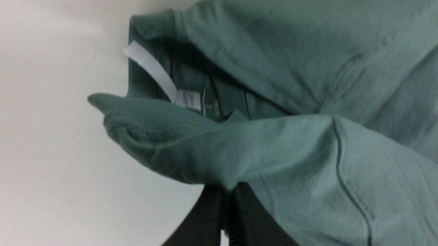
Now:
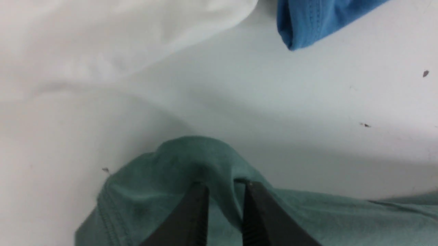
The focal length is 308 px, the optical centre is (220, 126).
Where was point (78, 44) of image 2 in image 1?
out of view
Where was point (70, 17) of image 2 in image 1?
out of view
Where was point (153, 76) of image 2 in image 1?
out of view
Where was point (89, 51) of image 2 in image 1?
out of view
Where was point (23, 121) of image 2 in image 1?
out of view
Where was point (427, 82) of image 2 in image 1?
out of view
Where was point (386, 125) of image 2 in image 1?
out of view
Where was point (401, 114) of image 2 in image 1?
out of view
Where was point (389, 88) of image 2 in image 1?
out of view
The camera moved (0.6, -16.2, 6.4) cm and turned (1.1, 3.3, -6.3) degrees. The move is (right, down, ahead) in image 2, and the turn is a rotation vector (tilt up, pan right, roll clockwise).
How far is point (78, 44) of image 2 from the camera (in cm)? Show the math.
In image 1: out of view, so can't triangulate
Estimated depth ≈ 12.9 cm
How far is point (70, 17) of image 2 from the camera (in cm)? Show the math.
In image 1: out of view, so can't triangulate
Estimated depth ≈ 12.1 cm
